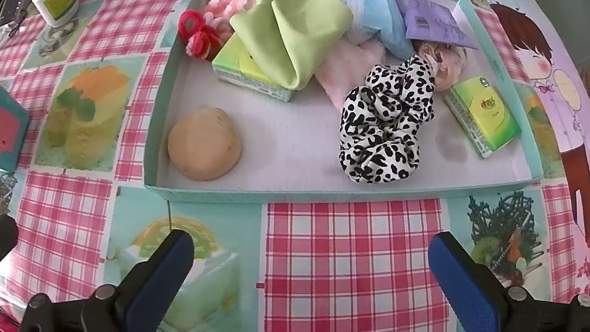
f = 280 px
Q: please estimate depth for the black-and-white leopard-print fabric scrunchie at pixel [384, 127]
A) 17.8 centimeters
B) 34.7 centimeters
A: A) 17.8 centimeters
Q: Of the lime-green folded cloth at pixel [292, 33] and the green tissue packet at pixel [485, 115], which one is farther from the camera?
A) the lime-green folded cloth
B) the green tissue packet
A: B) the green tissue packet
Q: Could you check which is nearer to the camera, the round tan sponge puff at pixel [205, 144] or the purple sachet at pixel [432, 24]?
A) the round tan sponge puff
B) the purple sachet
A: A) the round tan sponge puff
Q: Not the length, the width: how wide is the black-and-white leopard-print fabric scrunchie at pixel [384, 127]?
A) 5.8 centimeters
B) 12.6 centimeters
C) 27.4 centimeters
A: A) 5.8 centimeters
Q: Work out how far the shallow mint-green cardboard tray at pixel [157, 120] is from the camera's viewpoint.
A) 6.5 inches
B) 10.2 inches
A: A) 6.5 inches
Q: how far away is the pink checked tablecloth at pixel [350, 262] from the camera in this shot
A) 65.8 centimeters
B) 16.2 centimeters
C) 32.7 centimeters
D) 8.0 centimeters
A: B) 16.2 centimeters
